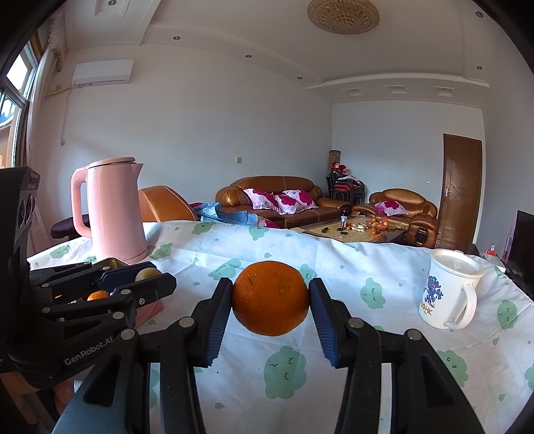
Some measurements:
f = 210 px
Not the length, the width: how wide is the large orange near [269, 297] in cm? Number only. 4.2
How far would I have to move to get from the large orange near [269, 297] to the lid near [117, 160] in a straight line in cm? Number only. 40.5
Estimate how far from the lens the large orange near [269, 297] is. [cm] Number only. 10.3
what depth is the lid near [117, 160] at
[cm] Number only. 30.8
